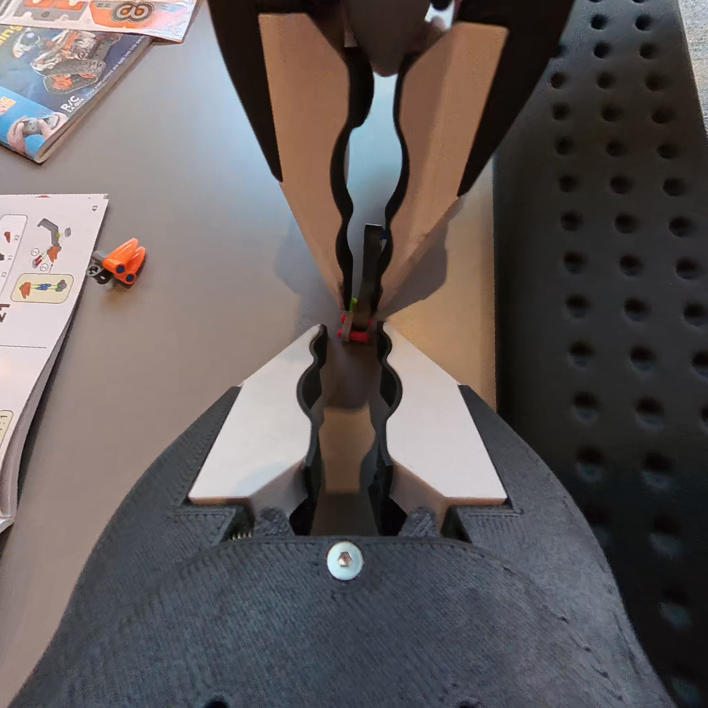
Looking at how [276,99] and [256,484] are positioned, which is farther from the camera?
[276,99]

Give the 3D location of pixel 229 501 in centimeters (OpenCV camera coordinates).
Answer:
(-2.7, 3.2, 6.4)

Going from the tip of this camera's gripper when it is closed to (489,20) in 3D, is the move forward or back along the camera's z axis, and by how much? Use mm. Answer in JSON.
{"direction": "back", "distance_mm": 78}

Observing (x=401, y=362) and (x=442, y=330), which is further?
(x=442, y=330)

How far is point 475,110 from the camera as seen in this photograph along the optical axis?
3.39 inches

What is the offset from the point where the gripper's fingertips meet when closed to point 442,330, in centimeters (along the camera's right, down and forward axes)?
(4.6, 0.2, 0.1)

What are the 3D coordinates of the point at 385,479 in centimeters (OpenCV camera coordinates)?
(0.8, 3.3, 7.7)

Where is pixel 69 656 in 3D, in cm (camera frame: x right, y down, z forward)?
(-4.2, 4.4, 4.4)

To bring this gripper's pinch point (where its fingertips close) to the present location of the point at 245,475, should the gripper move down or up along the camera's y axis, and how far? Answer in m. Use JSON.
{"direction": "down", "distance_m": 0.042}

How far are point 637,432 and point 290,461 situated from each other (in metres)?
0.134

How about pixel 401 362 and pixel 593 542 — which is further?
pixel 401 362

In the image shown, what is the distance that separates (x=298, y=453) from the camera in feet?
0.240

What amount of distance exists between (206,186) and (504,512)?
220mm

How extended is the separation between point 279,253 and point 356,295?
0.052 meters

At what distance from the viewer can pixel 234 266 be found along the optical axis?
6.67 inches

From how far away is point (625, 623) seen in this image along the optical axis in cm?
4.6

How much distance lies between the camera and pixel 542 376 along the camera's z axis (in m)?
0.126

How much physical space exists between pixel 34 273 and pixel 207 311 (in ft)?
0.360

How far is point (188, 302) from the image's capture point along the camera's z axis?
0.544 feet

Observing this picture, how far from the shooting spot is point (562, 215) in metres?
0.142

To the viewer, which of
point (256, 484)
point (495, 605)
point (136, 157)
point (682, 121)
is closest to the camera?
point (495, 605)

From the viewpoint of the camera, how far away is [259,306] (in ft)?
0.534

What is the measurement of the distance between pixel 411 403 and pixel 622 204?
14.8cm

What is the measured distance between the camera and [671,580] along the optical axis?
0.104 m

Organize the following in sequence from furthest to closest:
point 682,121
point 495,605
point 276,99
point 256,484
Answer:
point 682,121
point 276,99
point 256,484
point 495,605

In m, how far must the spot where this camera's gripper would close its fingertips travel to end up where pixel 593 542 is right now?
0.118

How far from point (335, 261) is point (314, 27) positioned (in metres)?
0.066
